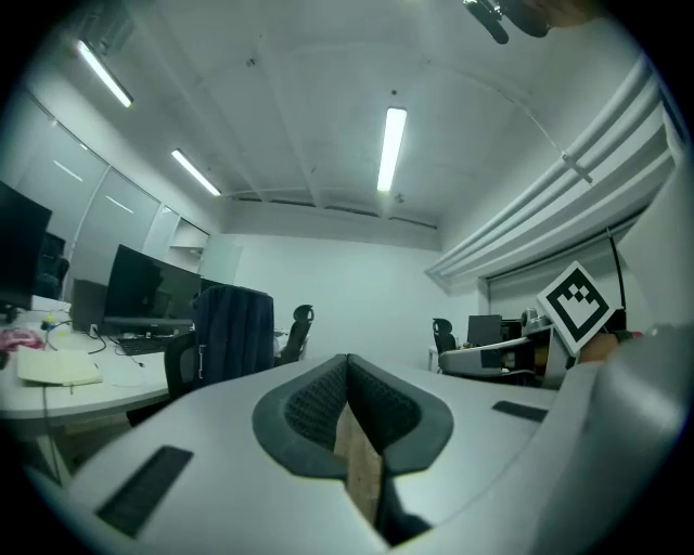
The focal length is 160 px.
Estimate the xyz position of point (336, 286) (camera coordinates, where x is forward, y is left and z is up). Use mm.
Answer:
(3375, 190, -278)

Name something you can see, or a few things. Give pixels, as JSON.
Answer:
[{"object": "notebook", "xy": [60, 370]}]

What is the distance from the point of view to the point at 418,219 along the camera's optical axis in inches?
147.65

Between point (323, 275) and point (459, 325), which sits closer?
point (459, 325)

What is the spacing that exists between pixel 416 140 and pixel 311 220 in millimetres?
2776

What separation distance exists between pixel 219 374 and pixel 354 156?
10.340ft

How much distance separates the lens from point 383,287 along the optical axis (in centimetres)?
332.6

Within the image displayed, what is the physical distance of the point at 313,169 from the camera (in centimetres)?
286.7

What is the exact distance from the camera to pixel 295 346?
58.73 inches

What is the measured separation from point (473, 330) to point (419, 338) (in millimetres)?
1272

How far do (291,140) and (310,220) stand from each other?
1.903 metres

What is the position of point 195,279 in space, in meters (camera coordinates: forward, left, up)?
(0.941, 1.069, -0.043)

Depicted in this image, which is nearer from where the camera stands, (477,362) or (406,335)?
(477,362)

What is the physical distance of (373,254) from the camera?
354.8 cm

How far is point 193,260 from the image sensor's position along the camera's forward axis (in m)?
3.199

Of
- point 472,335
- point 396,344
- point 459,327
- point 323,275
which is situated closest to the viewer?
point 472,335

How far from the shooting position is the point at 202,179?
7.506ft

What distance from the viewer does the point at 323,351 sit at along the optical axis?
3.030 m
